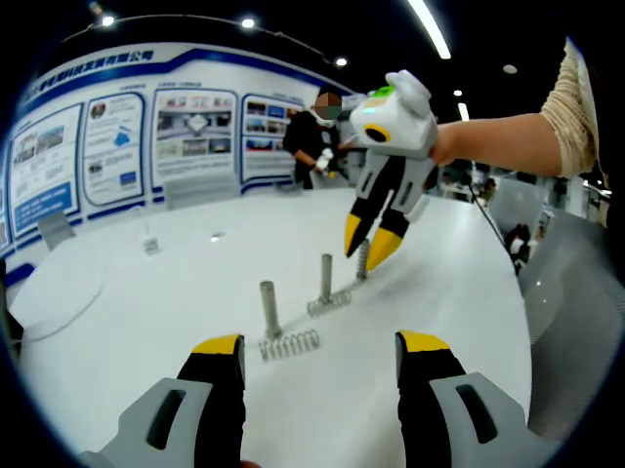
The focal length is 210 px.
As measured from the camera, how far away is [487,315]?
18.0 cm

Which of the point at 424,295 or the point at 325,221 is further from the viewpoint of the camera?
the point at 325,221

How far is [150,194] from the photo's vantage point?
146.2 cm

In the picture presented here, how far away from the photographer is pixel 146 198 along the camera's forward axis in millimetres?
1441

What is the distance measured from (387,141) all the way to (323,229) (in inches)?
13.64

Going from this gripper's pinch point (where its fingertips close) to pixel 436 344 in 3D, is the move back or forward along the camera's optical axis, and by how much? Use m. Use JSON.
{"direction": "back", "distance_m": 0.033}

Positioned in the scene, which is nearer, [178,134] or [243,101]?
[178,134]

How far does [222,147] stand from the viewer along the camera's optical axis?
1.875 meters

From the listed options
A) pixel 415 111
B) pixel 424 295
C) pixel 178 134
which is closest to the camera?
pixel 415 111

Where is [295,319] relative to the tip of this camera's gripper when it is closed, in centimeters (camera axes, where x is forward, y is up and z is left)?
(8.9, -2.5, 2.5)

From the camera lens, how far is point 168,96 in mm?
1255

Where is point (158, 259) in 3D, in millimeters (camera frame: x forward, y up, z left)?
(317, -40, 307)

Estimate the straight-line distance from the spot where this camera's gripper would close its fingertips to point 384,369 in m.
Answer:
0.076

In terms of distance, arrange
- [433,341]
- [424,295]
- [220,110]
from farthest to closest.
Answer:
[220,110] > [424,295] > [433,341]

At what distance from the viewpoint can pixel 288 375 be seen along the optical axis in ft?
0.448

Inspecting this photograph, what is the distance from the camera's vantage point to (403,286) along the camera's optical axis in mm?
264

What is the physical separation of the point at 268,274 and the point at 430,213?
0.749 m

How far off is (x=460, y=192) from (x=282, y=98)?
3363mm

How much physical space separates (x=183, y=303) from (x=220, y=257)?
13.8 centimetres

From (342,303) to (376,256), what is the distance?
0.070 meters

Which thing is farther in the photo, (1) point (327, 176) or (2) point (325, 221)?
(1) point (327, 176)

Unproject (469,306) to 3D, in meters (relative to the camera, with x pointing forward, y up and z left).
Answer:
(0.204, -0.087, -0.197)

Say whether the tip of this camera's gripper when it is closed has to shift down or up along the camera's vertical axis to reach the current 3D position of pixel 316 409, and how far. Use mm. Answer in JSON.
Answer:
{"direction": "down", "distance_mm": 60}

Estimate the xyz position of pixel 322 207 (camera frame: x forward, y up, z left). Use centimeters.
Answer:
(80.2, 12.5, -2.5)

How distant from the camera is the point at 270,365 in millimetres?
146

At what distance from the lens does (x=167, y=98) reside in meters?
1.262

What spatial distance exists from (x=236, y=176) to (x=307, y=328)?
3.516 feet
